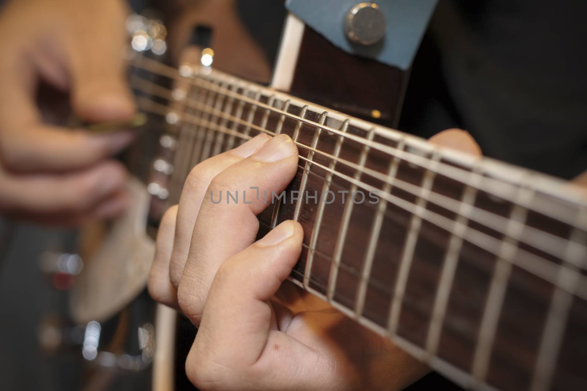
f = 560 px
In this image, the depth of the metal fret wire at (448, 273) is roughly 14.0 centimetres.
